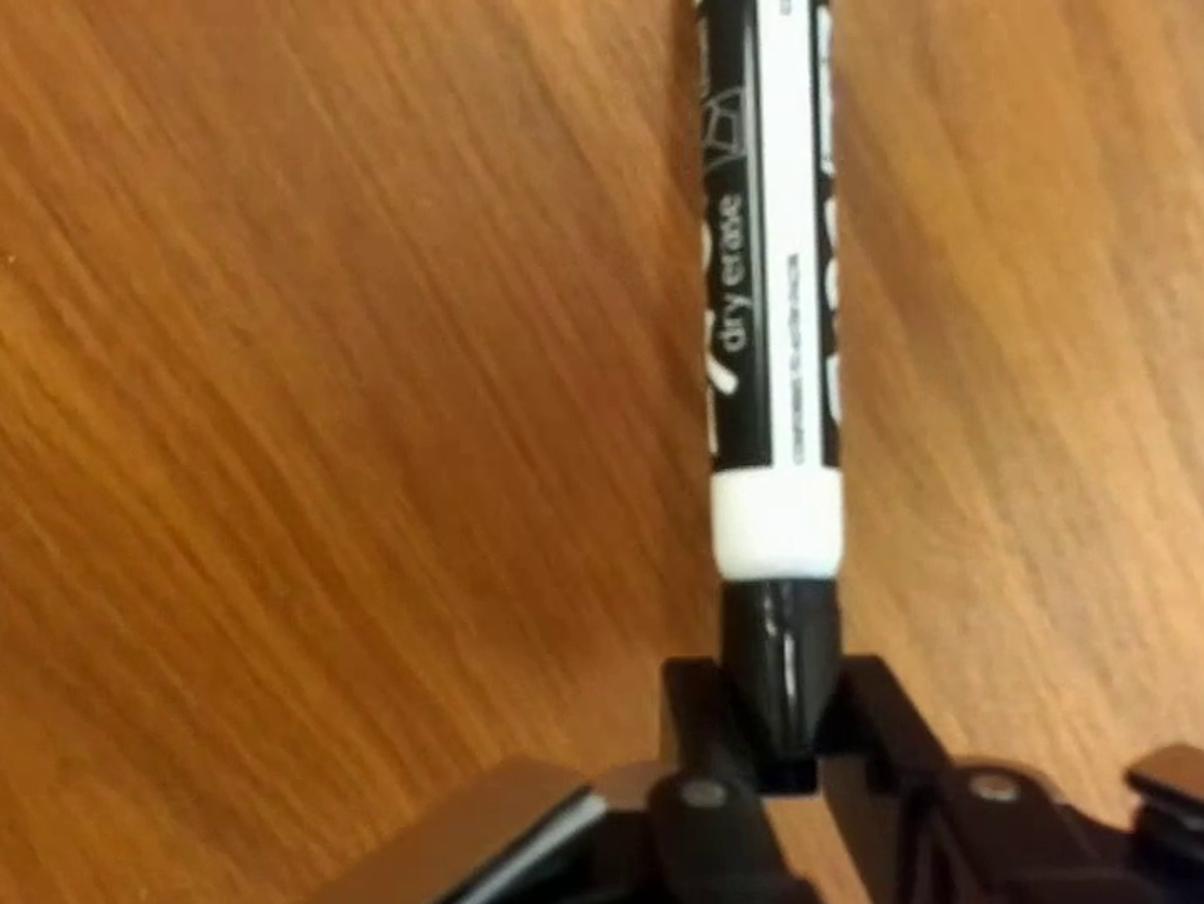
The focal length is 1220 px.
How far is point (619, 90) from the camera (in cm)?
18.3
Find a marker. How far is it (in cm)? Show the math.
Position in the image: (769, 222)
Edge pixels: (707, 381), (835, 378)
Apparent size = √((835 - 707)² + (381 - 378)²) = 128 px
Actual size ≈ 1.7 cm
Depth = focal length × actual size / apparent size = 1220 × 1.7 / 128 = 16.2 cm
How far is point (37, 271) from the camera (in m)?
0.19
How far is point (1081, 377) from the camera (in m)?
0.19
